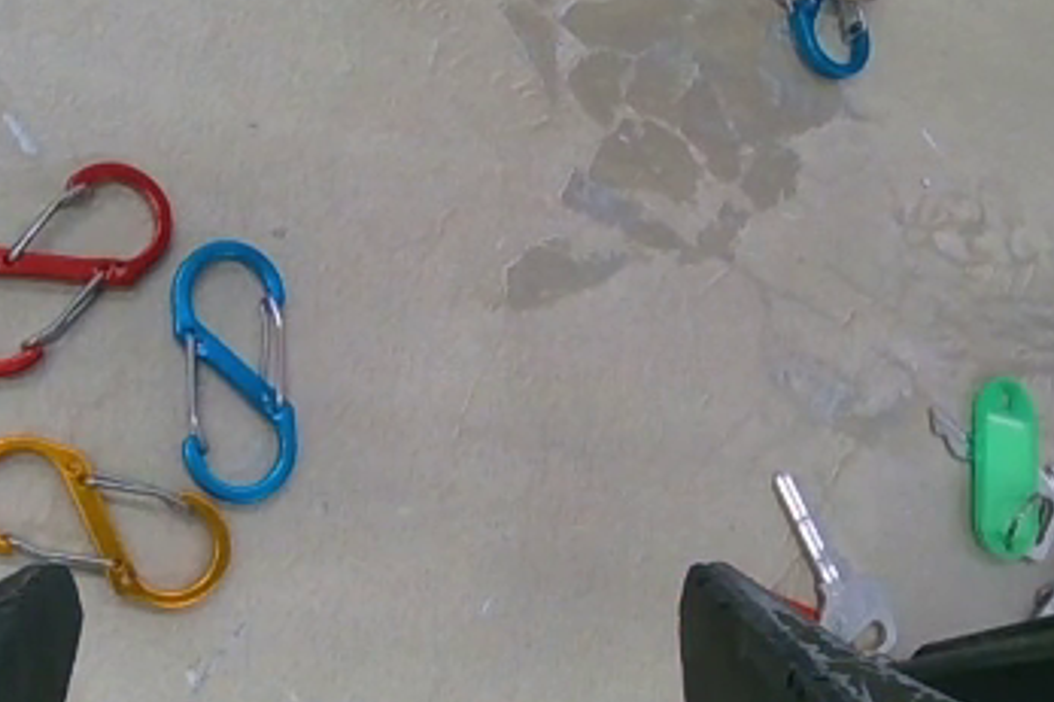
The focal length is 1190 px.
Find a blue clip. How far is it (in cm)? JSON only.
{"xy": [259, 390], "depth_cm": 23.3}
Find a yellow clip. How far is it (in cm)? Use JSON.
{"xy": [92, 487], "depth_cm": 22.0}
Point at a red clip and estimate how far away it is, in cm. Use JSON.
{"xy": [16, 262], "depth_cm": 21.8}
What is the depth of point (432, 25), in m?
0.26
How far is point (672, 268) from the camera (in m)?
0.28
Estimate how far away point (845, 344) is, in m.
0.30
